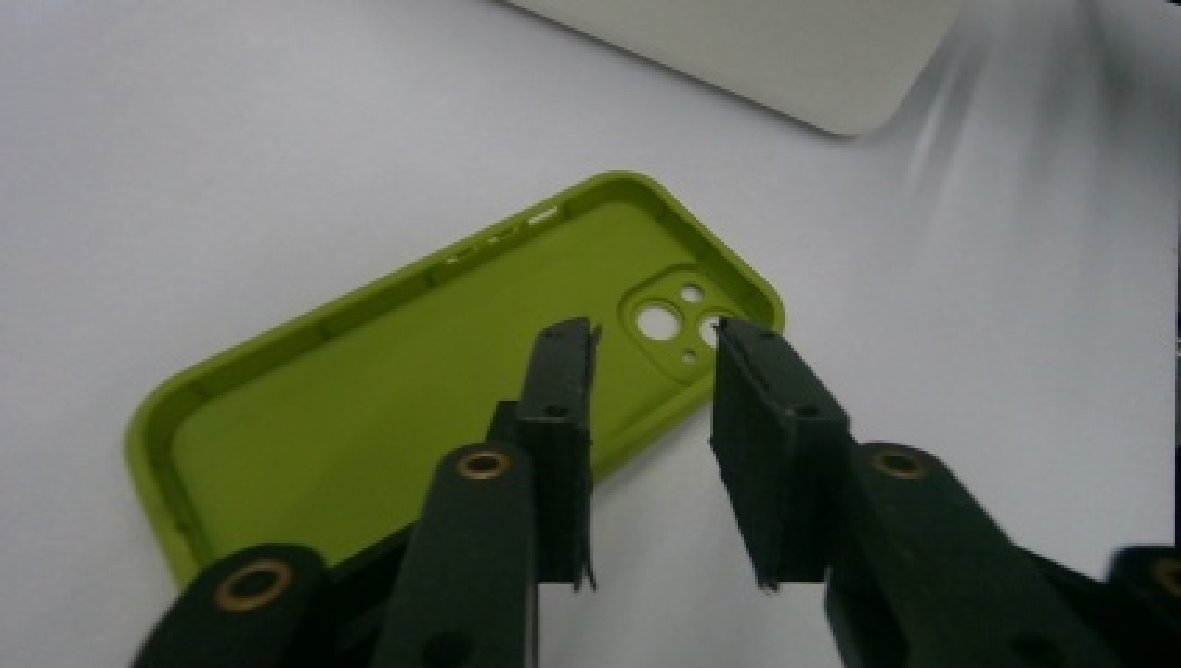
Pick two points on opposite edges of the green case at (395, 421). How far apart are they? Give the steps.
Physical span ≈ 15.8 cm
Endpoints: (159, 534), (738, 260)
Span in the image = √((738 − 159)² + (534 − 260)²) = 641 px
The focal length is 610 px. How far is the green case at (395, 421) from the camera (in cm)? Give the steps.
Depth = focal length × physical span / span in the image = 610 × 15.8 / 641 = 15.0 cm
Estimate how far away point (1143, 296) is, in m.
0.198
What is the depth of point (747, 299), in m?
0.178
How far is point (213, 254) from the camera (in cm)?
17.4
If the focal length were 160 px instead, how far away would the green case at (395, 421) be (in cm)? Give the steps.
Depth = focal length × physical span / span in the image = 160 × 15.8 / 641 = 3.9 cm
